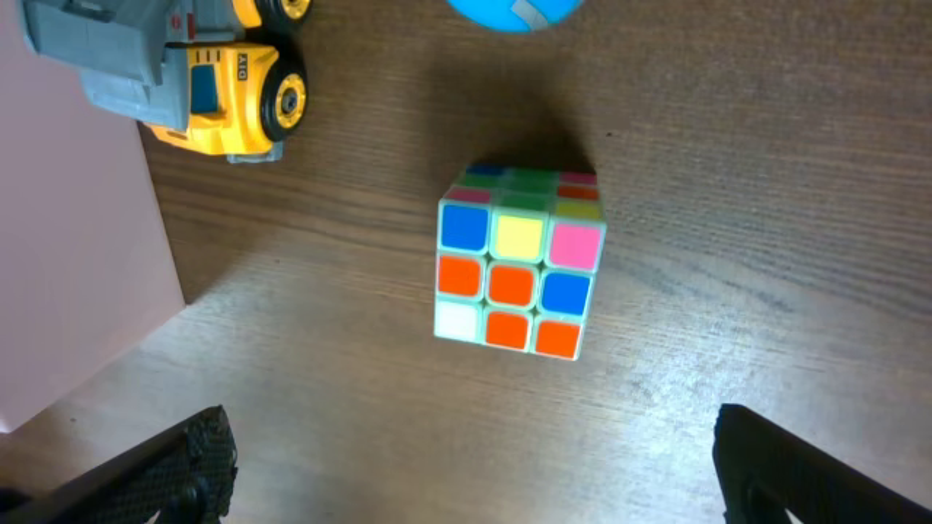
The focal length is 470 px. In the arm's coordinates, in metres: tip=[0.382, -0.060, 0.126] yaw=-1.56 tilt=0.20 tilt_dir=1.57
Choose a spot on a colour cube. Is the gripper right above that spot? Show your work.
Colour cube: pixel (522, 219)
Going straight down, the gripper lands at: (506, 269)
Offset right in the image ≈ 0.005 m
Offset up in the image ≈ 0.019 m
Image right, in the arm's axes = (cos(yaw), sin(yaw)) = (cos(-1.56), sin(-1.56)) = (0.011, -1.000)
Image up, in the arm's axes = (-sin(yaw), cos(yaw)) = (1.000, 0.011)
Move = offset right × image right + offset up × image up = 0.005 × (0.011, -1.000) + 0.019 × (1.000, 0.011) = (0.019, -0.005) m
Target = tip + move = (0.382, -0.060) + (0.019, -0.005) = (0.401, -0.065) m
Length of the move = √(0.019² + (-0.005)²) = 0.01965 m
Lined up (within 0.02 m)? 0.01965 < 0.02, so yes
